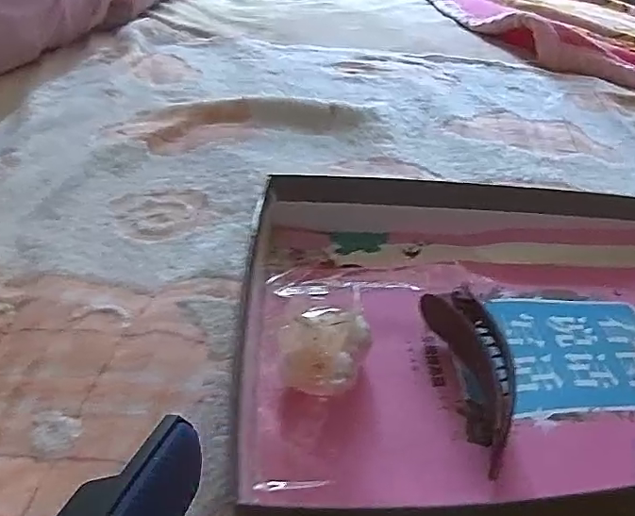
Q: Does the spot at (24,48) lie beyond 25 cm of the camera? Return a boolean.
A: True
Q: Tell me if the spot at (351,78) is nearer to the camera than 110 cm. Return a boolean.
A: True
Q: Answer this for the image: the spot at (300,158) closer to the camera than the spot at (512,391)? Return a boolean.
A: False
